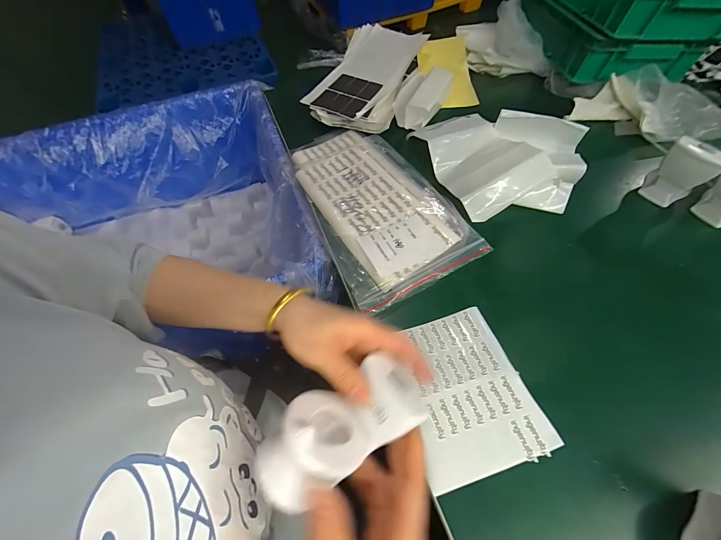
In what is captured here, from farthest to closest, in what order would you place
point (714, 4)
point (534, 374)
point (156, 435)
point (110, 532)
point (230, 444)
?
1. point (714, 4)
2. point (534, 374)
3. point (230, 444)
4. point (156, 435)
5. point (110, 532)

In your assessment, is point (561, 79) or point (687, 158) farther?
point (561, 79)

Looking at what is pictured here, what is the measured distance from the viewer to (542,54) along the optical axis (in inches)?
23.63

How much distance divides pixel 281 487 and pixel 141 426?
10.1 centimetres

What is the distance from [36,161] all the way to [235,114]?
433mm

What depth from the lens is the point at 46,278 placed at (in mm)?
229

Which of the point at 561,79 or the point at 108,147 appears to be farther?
the point at 108,147

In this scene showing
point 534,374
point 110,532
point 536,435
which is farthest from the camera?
point 534,374

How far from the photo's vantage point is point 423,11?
1.788 meters

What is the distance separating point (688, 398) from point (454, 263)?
29.0 centimetres

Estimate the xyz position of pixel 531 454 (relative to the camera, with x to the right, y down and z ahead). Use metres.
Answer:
(0.168, 0.181, 0.310)

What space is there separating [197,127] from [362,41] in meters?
0.405

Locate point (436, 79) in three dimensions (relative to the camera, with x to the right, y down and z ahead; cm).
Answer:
(13.6, -34.3, 56.6)

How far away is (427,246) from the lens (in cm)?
43.7

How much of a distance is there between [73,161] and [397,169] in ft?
2.340

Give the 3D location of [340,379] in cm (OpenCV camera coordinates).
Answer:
(-1.7, 9.0, 25.9)

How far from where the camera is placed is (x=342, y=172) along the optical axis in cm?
52.1

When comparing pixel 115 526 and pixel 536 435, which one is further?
pixel 536 435

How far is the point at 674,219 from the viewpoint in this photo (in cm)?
46.7

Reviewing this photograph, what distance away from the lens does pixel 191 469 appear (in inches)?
8.35

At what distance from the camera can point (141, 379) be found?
0.726ft

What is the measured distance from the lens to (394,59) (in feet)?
1.972

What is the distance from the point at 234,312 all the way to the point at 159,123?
2.034 feet
